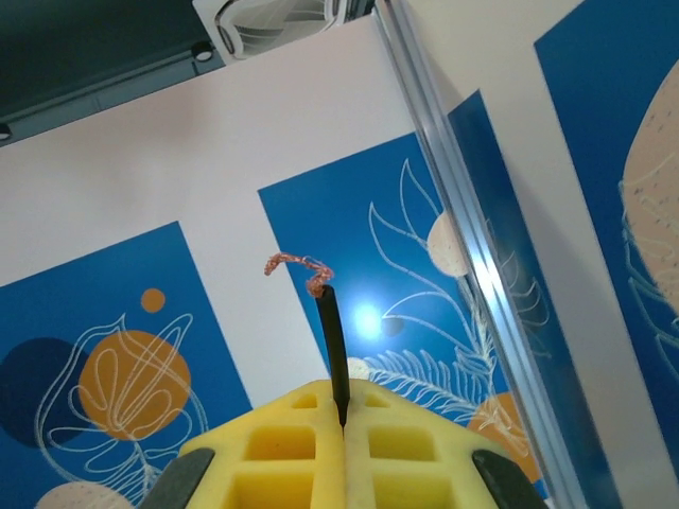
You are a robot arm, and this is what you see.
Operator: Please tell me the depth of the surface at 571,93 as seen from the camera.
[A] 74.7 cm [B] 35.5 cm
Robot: [B]
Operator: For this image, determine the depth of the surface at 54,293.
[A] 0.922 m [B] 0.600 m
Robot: [B]
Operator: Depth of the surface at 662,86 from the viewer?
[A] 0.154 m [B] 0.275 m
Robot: [B]
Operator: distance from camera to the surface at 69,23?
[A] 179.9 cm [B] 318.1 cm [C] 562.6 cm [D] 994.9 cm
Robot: [A]
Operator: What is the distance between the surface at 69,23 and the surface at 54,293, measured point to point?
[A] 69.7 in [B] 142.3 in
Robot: [A]
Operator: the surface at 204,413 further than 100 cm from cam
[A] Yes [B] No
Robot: [B]
